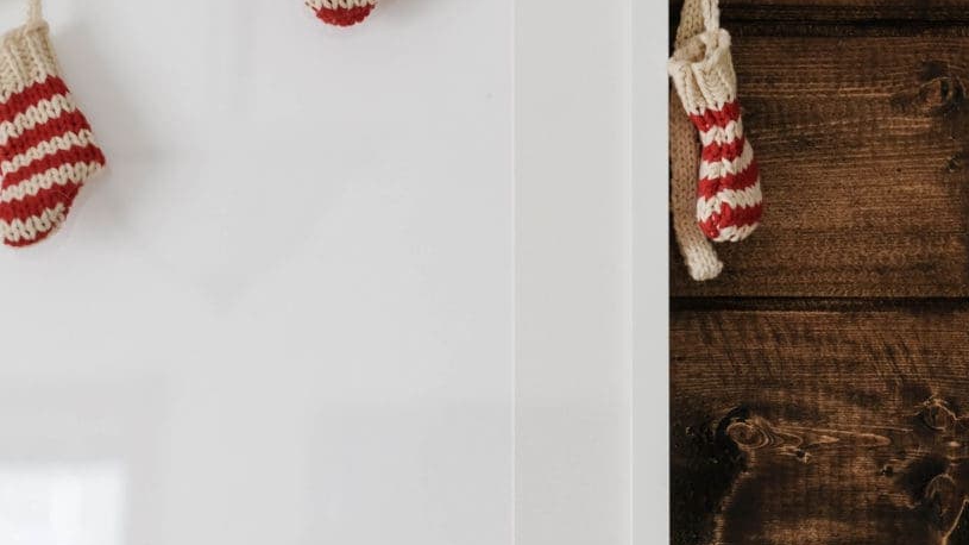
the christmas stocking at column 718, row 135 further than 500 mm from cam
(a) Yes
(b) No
(a) Yes
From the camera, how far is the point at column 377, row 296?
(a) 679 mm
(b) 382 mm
(a) 679 mm
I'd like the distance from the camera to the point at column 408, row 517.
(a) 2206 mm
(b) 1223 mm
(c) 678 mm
(c) 678 mm
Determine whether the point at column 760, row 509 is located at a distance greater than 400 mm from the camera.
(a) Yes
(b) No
(a) Yes
